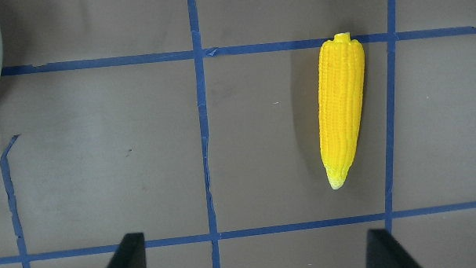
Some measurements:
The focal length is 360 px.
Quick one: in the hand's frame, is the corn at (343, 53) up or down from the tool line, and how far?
Target offset 9.2 cm up.
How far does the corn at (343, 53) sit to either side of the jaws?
Probably 11.4 cm right.
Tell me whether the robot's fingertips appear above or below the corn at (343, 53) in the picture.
The robot's fingertips appear below the corn at (343, 53) in the picture.
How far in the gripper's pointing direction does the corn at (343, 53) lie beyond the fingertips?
The corn at (343, 53): 25.4 cm.
